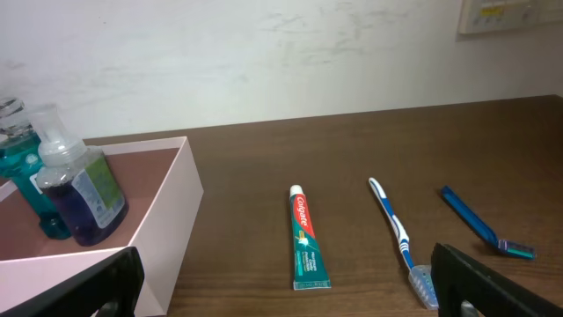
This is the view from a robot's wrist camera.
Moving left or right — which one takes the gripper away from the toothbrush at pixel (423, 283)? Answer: Left.
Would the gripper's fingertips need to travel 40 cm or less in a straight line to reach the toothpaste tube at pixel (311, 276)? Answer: Yes.
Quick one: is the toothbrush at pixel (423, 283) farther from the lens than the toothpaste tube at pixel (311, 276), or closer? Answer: Closer.
